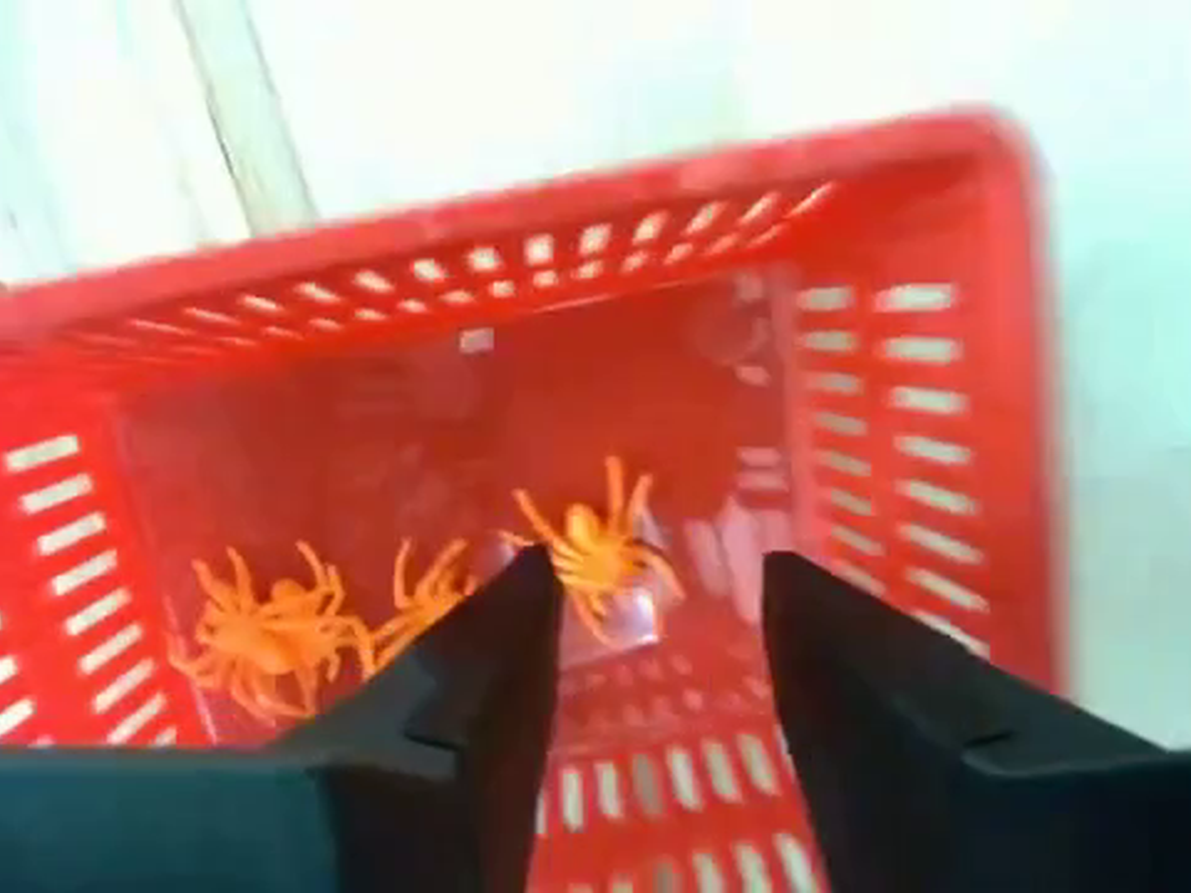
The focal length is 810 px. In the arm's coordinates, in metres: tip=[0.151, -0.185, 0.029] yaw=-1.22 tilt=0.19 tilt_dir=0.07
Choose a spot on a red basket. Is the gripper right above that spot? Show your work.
Red basket: at (919, 373)
Spot straight below the gripper: (643, 523)
Offset right in the image ≈ 0.034 m
Offset up in the image ≈ 0.030 m
Image right, in the arm's axes = (cos(yaw), sin(yaw)) = (cos(-1.22), sin(-1.22)) = (0.344, -0.939)
Image up, in the arm's axes = (-sin(yaw), cos(yaw)) = (0.939, 0.344)
Move = offset right × image right + offset up × image up = 0.034 × (0.344, -0.939) + 0.030 × (0.939, 0.344) = (0.040, -0.022) m
Goal = tip + move = (0.151, -0.185) + (0.040, -0.022) = (0.191, -0.207) m
Length of the move = √(0.040² + (-0.022)²) = 0.046 m
Lined up (within 0.02 m)? 0.046 ≥ 0.02, so no
